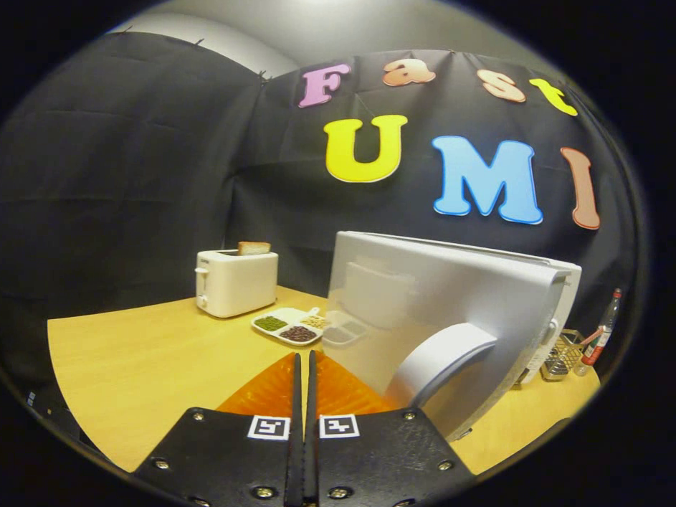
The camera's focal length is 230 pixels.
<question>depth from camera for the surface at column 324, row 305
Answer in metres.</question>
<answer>0.680 m</answer>
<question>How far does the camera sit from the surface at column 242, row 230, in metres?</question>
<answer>0.891 m</answer>
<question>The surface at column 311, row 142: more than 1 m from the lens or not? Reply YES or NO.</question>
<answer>NO</answer>
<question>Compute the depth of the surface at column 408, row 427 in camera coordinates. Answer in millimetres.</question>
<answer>58 mm</answer>
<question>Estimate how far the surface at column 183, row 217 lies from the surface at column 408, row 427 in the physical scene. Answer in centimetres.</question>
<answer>93.0 cm</answer>
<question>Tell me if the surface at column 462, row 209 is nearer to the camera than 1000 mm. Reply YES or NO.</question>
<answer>YES</answer>
